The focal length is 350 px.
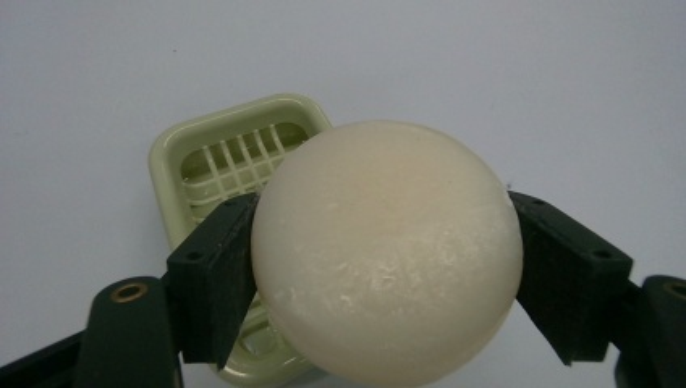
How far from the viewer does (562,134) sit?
0.225 metres

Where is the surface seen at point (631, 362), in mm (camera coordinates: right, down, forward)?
(51, 30, 62)

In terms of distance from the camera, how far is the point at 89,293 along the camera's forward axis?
157mm

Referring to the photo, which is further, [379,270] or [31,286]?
[31,286]

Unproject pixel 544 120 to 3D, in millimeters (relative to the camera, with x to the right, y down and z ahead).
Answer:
(133, -49, 230)

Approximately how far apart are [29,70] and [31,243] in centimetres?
11.9

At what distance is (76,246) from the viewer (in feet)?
0.547

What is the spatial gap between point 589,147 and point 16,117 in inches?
13.53

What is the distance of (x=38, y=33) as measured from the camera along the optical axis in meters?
0.229

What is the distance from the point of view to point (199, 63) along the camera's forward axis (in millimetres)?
228

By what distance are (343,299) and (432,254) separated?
1.8 centimetres

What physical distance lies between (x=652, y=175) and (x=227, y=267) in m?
0.261

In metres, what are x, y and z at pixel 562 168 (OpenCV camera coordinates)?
(0.133, -0.015, 0.212)

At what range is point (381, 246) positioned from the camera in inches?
2.50

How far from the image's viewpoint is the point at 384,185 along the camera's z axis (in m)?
0.069

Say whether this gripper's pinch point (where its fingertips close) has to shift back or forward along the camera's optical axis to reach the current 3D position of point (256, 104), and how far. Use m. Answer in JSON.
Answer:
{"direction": "forward", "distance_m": 0.062}

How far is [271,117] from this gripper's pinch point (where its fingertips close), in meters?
0.094

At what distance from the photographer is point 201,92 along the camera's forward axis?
0.217m

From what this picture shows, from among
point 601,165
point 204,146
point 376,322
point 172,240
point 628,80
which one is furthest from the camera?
point 628,80

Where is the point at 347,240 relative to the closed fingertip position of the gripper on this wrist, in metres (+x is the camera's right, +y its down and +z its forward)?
(-0.009, 0.001, -0.049)

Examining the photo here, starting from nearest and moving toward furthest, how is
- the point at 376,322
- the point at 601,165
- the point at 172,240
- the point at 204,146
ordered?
the point at 376,322
the point at 172,240
the point at 204,146
the point at 601,165

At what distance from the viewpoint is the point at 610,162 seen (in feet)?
0.716

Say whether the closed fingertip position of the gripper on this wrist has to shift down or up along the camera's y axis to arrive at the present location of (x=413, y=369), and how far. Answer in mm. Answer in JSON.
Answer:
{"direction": "down", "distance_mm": 23}

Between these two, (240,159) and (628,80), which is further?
(628,80)

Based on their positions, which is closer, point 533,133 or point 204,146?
point 204,146

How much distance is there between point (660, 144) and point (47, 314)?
35.6 centimetres

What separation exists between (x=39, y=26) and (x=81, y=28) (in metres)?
0.026
